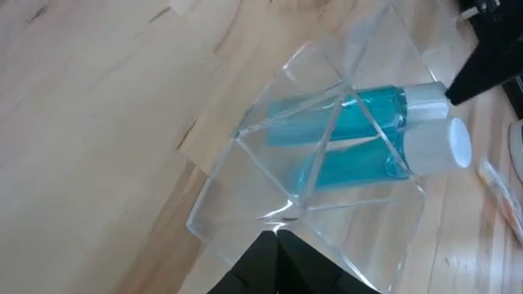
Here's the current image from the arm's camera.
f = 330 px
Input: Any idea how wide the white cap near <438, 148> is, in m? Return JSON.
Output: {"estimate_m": 0.029}
